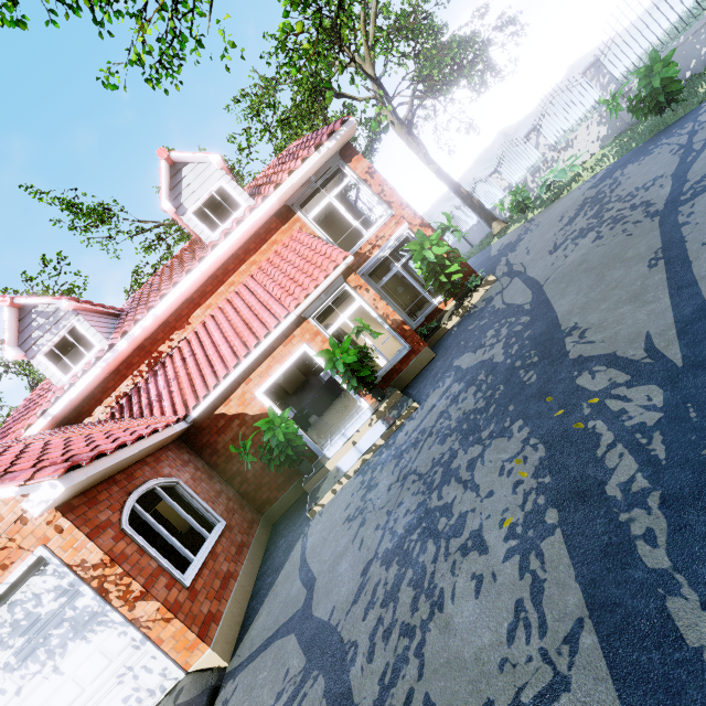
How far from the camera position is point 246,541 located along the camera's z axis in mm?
7312

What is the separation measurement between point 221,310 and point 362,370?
5107 mm

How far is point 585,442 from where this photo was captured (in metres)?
2.87

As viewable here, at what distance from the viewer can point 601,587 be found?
1962mm

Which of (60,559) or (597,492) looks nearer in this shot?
(597,492)

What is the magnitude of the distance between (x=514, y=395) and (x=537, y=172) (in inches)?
614

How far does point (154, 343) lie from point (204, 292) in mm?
2092

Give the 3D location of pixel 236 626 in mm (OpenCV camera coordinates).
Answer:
(-1775, 4163, 5383)

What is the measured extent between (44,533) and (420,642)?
194 inches

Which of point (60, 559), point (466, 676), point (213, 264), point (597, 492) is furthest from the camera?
point (213, 264)

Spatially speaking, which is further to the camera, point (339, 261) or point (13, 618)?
point (339, 261)

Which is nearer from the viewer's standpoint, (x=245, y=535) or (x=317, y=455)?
(x=245, y=535)

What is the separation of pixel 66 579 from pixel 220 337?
5850 mm

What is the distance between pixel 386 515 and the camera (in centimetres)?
453

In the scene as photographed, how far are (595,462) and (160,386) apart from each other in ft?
33.1

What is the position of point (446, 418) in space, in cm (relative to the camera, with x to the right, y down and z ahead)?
(143, 101, 543)

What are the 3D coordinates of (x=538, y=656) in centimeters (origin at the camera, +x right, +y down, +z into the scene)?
(102, 167, 194)

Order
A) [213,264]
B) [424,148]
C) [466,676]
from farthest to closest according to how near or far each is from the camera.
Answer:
1. [424,148]
2. [213,264]
3. [466,676]

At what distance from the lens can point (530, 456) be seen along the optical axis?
3264 mm

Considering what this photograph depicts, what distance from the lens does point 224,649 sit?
4906 millimetres

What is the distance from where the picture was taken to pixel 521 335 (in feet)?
18.5

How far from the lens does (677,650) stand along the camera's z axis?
60.6 inches

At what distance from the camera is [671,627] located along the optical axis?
5.30ft
